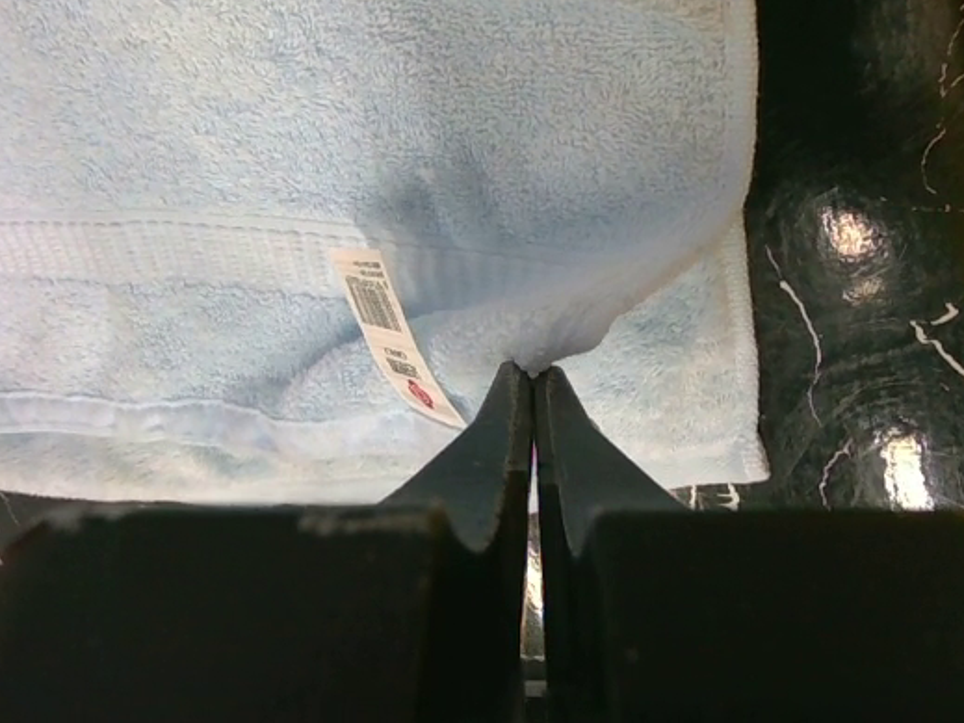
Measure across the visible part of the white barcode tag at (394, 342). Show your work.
True size ≈ 5.0 cm
Endpoints: (349, 250), (431, 416)
Apparent size = sqrt((431 - 349)^2 + (416 - 250)^2) = 185 px
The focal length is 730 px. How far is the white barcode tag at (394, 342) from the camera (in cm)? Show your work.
Depth = focal length * true size / apparent size = 730 * 5.0 / 185 = 19.7 cm
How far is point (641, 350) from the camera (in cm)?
18.8
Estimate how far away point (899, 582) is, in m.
0.03
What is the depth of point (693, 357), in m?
0.19
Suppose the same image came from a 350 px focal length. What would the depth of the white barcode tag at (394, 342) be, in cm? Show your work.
Depth = focal length * true size / apparent size = 350 * 5.0 / 185 = 9.5 cm
